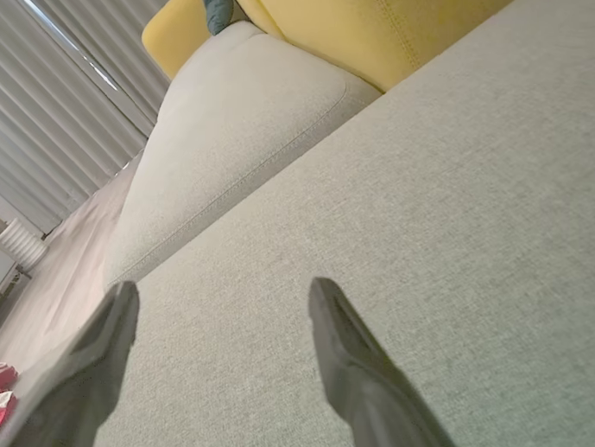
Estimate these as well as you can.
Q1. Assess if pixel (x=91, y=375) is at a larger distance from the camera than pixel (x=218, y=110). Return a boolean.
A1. false

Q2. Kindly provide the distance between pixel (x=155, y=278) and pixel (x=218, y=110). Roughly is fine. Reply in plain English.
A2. Around 55cm, point to point.

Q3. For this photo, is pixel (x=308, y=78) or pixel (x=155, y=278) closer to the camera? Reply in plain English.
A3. Pixel (x=155, y=278) is nearer.

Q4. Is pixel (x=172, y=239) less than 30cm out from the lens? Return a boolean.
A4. false

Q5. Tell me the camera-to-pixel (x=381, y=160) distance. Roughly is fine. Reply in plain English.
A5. Looks like 33cm.

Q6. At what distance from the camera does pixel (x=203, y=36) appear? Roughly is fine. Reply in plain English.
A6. 264cm, roughly.

